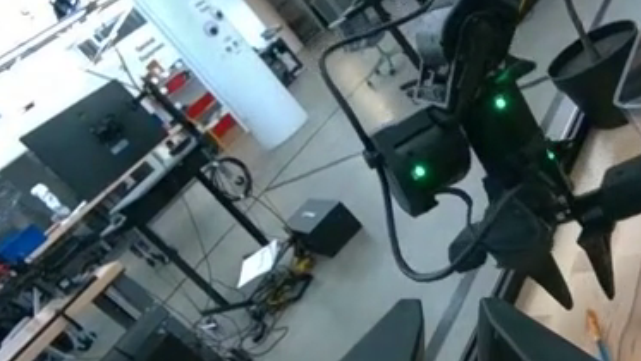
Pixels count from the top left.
Compute the depth of the spot at pixel (x=622, y=258) in camera coordinates.
approx. 0.49 m
Measured from the camera, is the spot at pixel (x=105, y=310) farther than the spot at pixel (x=255, y=14)?
no
Out of the spot at pixel (x=160, y=239) and the spot at pixel (x=433, y=325), which one is the farther away?
the spot at pixel (x=160, y=239)
what depth is the spot at pixel (x=19, y=177) at
approx. 4.31 m
distance the spot at pixel (x=255, y=14) and the spot at pixel (x=19, y=177)
approx. 2.52 m
So how far away from us is the spot at pixel (x=640, y=222) in this picture?
approx. 0.51 m
